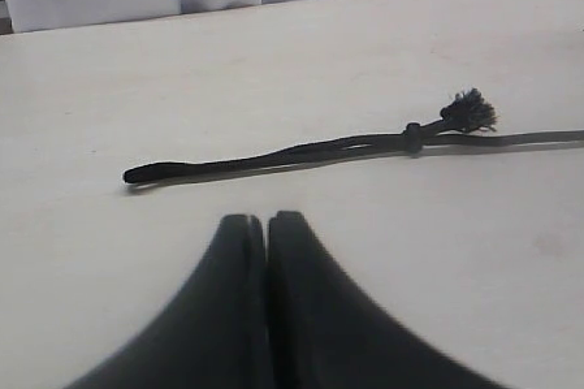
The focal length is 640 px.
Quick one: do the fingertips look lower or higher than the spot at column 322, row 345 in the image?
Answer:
higher
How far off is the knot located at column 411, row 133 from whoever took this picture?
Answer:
456 millimeters
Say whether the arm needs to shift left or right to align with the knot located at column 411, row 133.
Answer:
right
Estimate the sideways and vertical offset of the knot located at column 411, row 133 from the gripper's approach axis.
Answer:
106 millimeters to the right and 99 millimeters down
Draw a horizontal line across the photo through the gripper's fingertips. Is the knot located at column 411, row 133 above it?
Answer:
yes
